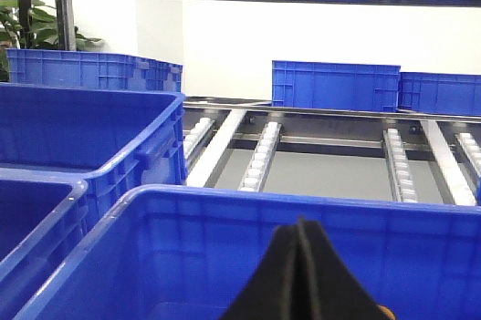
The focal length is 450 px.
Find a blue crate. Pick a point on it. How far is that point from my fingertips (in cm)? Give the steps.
Where the fingertips would meet: at (300, 257), depth ≈ 11.7 cm
Blue crate: at (341, 86), depth ≈ 150.7 cm
Forward = object depth - fingertip depth = 150.7 - 11.7 = 139.0 cm
Right of the fingertips ≈ 17.4 cm
Down from the fingertips ≈ -19.5 cm
Total distance = sqrt(forward^2 + right^2 + down^2) = sqrt(139.0^2 + 17.4^2 + (-19.5)^2) = 141.4 cm
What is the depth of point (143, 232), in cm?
50.5
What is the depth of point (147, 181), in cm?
65.8
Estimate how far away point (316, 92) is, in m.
1.52
